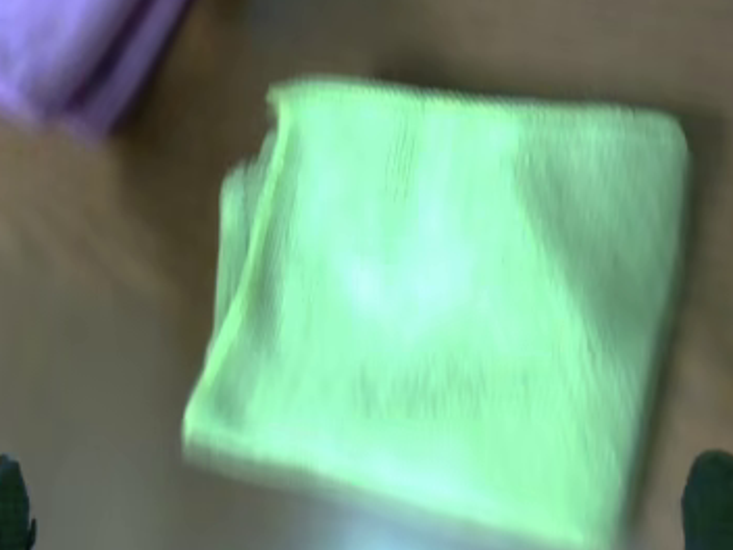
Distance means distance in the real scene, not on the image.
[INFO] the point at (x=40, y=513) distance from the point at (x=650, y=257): 27 centimetres
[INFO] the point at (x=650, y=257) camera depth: 19 centimetres
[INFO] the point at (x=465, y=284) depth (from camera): 20 centimetres
